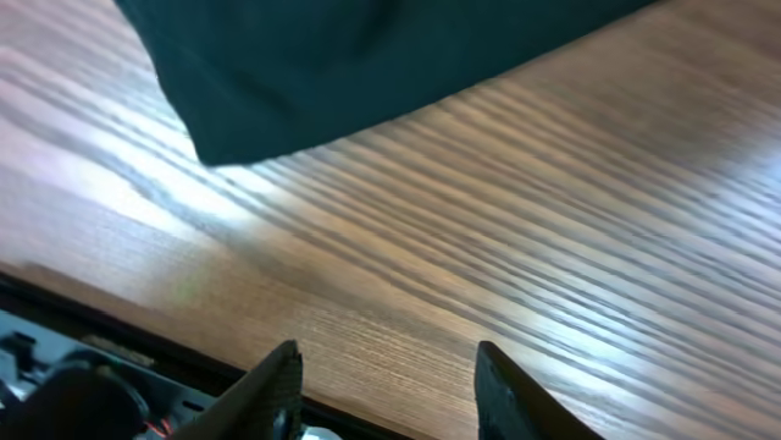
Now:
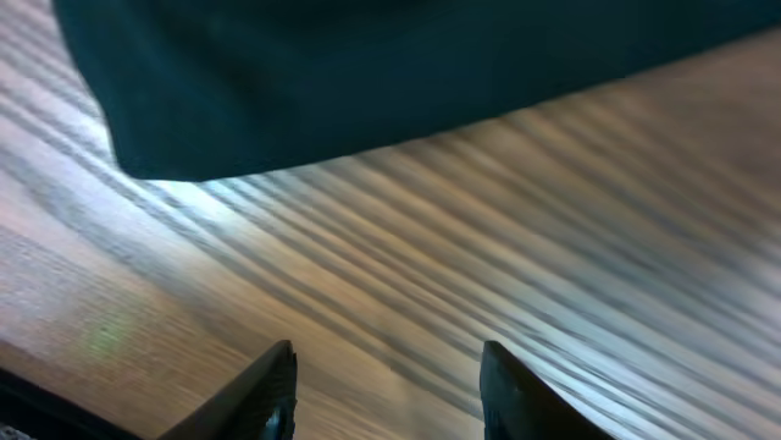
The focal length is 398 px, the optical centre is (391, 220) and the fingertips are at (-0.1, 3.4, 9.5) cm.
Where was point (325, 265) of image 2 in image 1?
[335, 214]
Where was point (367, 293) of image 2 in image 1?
[367, 229]
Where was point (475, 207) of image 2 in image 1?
[428, 163]
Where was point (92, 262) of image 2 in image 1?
[178, 231]
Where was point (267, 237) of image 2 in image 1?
[296, 199]
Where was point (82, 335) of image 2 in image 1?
[173, 285]
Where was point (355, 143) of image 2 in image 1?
[348, 127]
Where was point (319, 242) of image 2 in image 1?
[330, 198]
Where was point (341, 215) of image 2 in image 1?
[342, 178]
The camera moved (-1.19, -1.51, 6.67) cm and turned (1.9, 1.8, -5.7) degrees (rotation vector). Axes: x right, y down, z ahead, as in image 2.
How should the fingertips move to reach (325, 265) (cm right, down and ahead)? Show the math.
In image 1: (335, 214)
Lens distortion: small
With the camera's turn undone = (335, 214) rotated by (-1.9, -1.8, 5.7) degrees = (322, 221)
Disparity in y = 221 - 265 = -44 px
Pixels from centre = 221 - 220 = 1 px
Depth = (focal length × move down - pixels from centre × move ahead) / disparity = (398 × (-1.51) - 1 × 6.67) / (-44) = (-600.98 - 6.67) / (-44) = -607.65 / (-44) = 13.8 cm
Right of the camera = (x - centre x) × depth / focal length = (325 - 391) × 13.8 / 398 = -2.3 cm
Down from the camera = (y - centre y) × depth / focal length = (265 - 220) × 13.8 / 398 = 1.6 cm
From the fingertips = (right, down, depth) - fingertips = (-2.3, 1.6, 13.8) - (-0.1, 3.4, 9.5) = (-2.2, -1.8, 4.3) cm
Would the fingertips close on that exact spot? no
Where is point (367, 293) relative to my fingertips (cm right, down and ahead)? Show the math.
In image 1: (367, 229)
Lens distortion: small
With the camera's turn undone = (367, 229) rotated by (-1.9, -1.8, 5.7) degrees = (353, 239)
Disparity in y = 239 - 293 = -54 px
Pixels from centre = 239 - 220 = 19 px
Depth = (focal length × move down - pixels from centre × move ahead) / disparity = (398 × (-1.51) - 19 × 6.67) / (-54) = (-600.98 - 126.73) / (-54) = -727.71 / (-54) = 13.5 cm
Right of the camera = (x - centre x) × depth / focal length = (367 - 391) × 13.5 / 398 = -0.8 cm
Down from the camera = (y - centre y) × depth / focal length = (293 - 220) × 13.5 / 398 = 2.5 cm
From the fingertips = (right, down, depth) - fingertips = (-0.8, 2.5, 13.5) - (-0.1, 3.4, 9.5) = (-0.7, -0.9, 4.0) cm
Would the fingertips close on that exact spot? no
